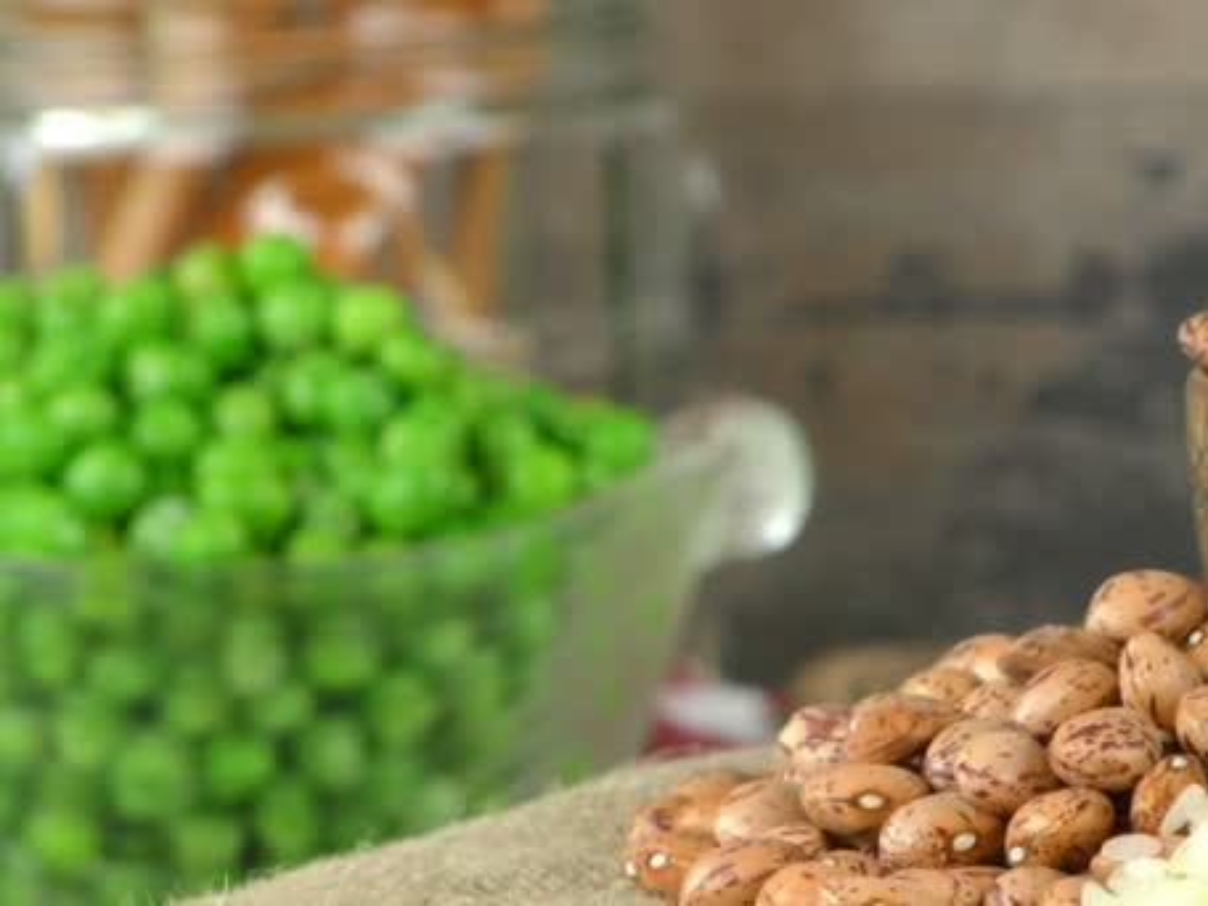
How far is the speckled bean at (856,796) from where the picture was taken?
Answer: approx. 43.4 cm
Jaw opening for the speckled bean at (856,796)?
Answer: approx. 0.8 cm
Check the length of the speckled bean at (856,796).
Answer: approx. 1.4 cm
